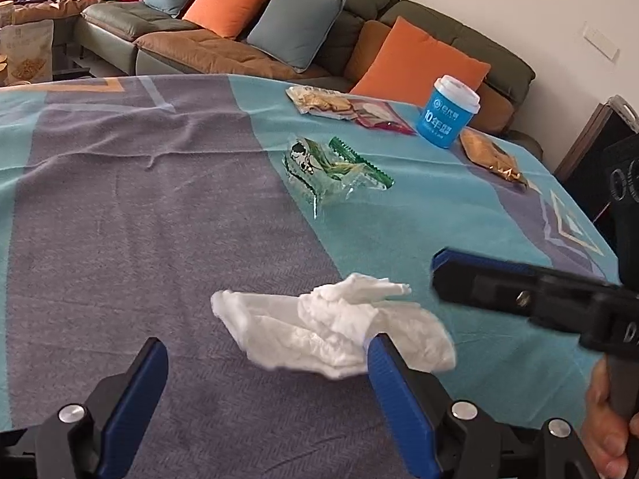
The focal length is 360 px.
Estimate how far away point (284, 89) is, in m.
0.331
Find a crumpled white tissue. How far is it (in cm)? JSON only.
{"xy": [321, 327], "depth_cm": 13.6}
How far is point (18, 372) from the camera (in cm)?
10.6
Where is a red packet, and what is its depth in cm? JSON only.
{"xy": [379, 115], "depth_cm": 34.9}
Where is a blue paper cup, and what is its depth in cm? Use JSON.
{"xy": [446, 112], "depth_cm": 33.7}
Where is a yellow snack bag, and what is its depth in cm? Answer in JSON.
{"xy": [488, 156], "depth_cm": 37.6}
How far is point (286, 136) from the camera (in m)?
0.269
